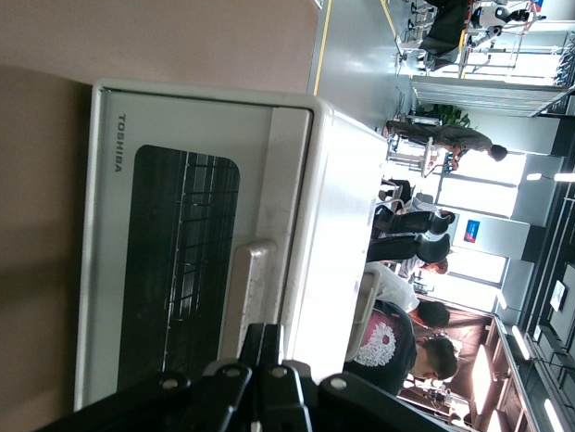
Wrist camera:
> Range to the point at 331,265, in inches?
~10.2 inches
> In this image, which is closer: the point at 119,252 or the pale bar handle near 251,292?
the pale bar handle near 251,292
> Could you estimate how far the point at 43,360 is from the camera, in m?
~0.296 meters
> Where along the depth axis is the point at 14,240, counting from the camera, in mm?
~257 millimeters
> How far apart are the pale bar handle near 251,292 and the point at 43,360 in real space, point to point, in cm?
~22.5 centimeters
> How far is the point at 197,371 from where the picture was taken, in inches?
~11.2 inches
